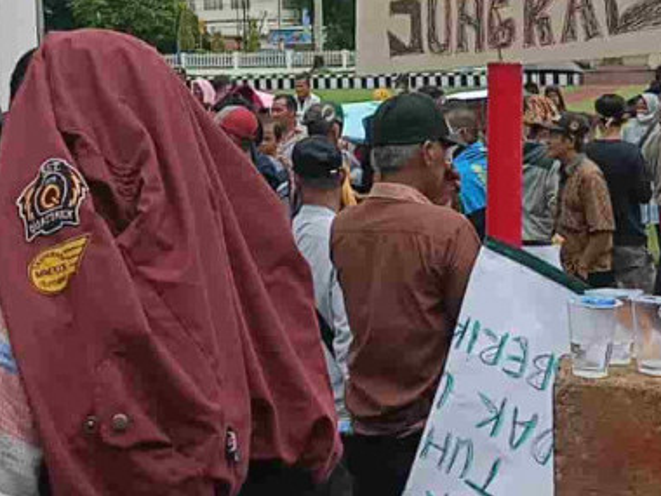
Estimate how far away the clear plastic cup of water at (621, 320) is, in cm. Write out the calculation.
Edge pixels: (615, 288), (615, 365)
Real size: about 15.8 cm
Size in pixels = 365 - 288 = 77 px
Focal length: about 1180 px
Depth = focal length * real size / size in pixels = 1180 * 15.8 / 77 = 242.1 cm
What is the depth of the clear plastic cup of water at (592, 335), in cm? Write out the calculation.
Edge pixels: (594, 293), (584, 378)
Real size: about 17.4 cm
Size in pixels = sqrt((594 - 584)^2 + (378 - 293)^2) = 86 px
Depth = focal length * real size / size in pixels = 1180 * 17.4 / 86 = 238.7 cm
